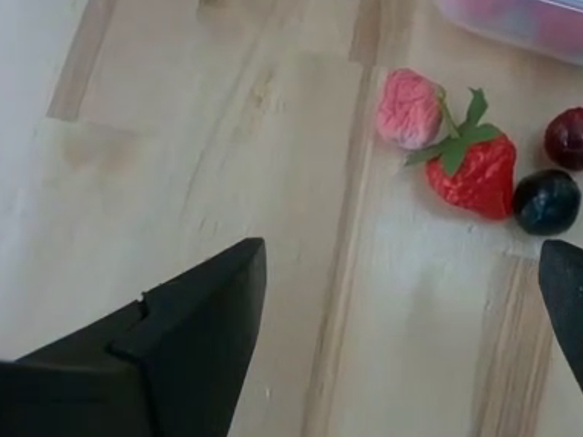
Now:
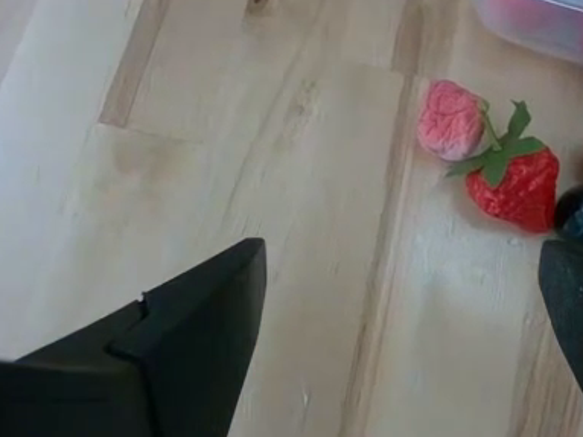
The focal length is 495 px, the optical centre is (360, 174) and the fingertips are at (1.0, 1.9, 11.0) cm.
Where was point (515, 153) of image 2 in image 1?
[472, 140]
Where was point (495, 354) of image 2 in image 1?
[457, 343]
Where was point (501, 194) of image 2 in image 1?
[459, 181]
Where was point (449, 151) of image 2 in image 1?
[408, 140]
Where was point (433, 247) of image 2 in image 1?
[394, 237]
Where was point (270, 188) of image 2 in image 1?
[228, 180]
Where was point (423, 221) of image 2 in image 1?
[384, 211]
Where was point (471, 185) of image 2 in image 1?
[430, 173]
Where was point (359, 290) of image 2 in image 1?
[321, 281]
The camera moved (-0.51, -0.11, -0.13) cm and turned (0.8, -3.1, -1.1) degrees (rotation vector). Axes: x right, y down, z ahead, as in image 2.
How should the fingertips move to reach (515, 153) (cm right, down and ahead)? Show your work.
In image 1: (472, 140)
Lens distortion: small
Corrected for the turn = (472, 140) rotated by (-0.8, 3.1, 1.1) degrees = (501, 149)
Parallax in x = 501 − 515 = -14 px
Pixels from centre = 501 − 360 = 141 px
Depth = (focal length × move right − pixels from centre × move ahead) / parallax = (495 × (-0.51) − 141 × (-0.13)) / (-14) = (-252.45 − (-18.33)) / (-14) = -234.12 / (-14) = 16.7 cm
Right of the camera = (x − centre x) × depth / focal length = (515 − 360) × 16.7 / 495 = 5.2 cm
Down from the camera = (y − centre y) × depth / focal length = (153 − 174) × 16.7 / 495 = -0.7 cm
From the fingertips = (right, down, depth) − fingertips = (5.2, -0.7, 16.7) − (1.0, 1.9, 11.0) = (4.2, -2.6, 5.7) cm
Would the fingertips close on that exact spot? no
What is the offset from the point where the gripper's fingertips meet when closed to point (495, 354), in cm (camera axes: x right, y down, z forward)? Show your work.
In image 1: (457, 343)
Lens distortion: small
Corrected for the turn = (457, 343) rotated by (-0.8, 3.1, 1.1) degrees = (482, 355)
Parallax in x = 482 − 495 = -13 px
Pixels from centre = 482 − 360 = 122 px
Depth = (focal length × move right − pixels from centre × move ahead) / parallax = (495 × (-0.51) − 122 × (-0.13)) / (-13) = (-252.45 − (-15.86)) / (-13) = -236.59 / (-13) = 18.2 cm
Right of the camera = (x − centre x) × depth / focal length = (495 − 360) × 18.2 / 495 = 5.0 cm
Down from the camera = (y − centre y) × depth / focal length = (354 − 174) × 18.2 / 495 = 6.6 cm
From the fingertips = (right, down, depth) − fingertips = (5.0, 6.6, 18.2) − (1.0, 1.9, 11.0) = (4.0, 4.7, 7.2) cm
Would the fingertips close on that exact spot? no
